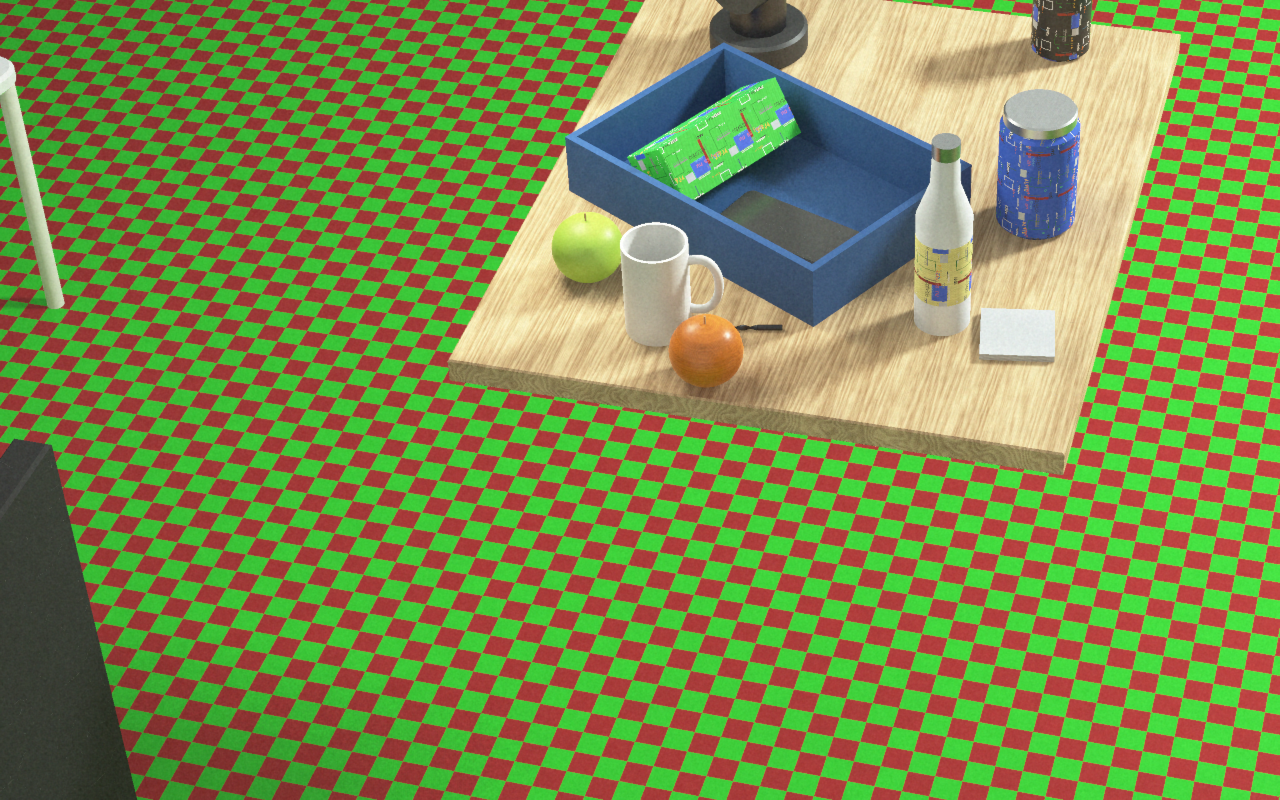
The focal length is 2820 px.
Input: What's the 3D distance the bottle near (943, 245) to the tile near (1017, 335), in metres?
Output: 0.14
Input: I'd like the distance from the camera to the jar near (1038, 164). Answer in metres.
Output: 3.06
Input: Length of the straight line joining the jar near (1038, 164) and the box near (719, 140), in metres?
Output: 0.36
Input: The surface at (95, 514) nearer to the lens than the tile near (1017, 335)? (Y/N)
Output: N
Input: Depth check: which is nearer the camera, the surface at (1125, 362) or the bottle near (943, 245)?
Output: bottle near (943, 245)
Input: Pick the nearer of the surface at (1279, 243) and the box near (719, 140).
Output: box near (719, 140)
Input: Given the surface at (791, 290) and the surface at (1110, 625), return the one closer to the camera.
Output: surface at (791, 290)
